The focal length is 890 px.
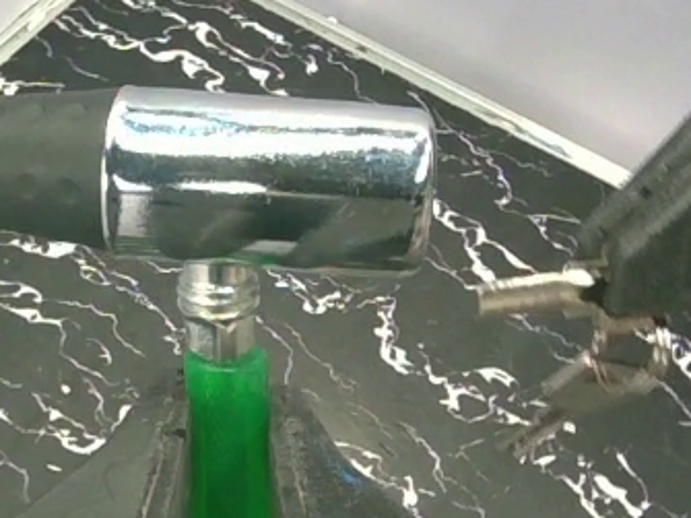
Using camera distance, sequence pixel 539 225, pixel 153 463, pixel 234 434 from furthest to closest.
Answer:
1. pixel 539 225
2. pixel 234 434
3. pixel 153 463

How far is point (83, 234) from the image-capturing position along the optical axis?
10.8cm

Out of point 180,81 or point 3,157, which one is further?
point 180,81

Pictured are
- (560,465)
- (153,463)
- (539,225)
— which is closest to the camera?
(153,463)

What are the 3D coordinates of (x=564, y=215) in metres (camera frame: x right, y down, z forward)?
(0.177, -0.035, 0.760)

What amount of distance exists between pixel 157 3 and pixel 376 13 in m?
0.208

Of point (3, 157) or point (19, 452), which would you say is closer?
point (3, 157)

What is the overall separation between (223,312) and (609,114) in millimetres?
738

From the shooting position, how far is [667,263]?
0.157 m

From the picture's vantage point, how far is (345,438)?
0.633 metres

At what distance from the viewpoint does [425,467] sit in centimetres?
62.9

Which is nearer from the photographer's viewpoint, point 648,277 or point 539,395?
point 648,277

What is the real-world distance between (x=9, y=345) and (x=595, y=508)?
43.4 cm

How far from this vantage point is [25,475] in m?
0.584

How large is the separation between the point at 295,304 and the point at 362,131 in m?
0.584

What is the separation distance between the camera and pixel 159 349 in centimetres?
65.2

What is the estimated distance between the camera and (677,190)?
158mm

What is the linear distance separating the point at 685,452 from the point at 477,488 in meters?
0.156

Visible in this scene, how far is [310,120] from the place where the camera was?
10.5cm

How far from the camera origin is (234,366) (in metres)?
0.120

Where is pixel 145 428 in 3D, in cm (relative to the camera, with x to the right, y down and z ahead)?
(-2.6, 2.2, 11.2)

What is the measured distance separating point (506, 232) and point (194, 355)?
0.643 metres

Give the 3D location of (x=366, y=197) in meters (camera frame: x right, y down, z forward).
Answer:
(0.002, -0.007, 0.104)
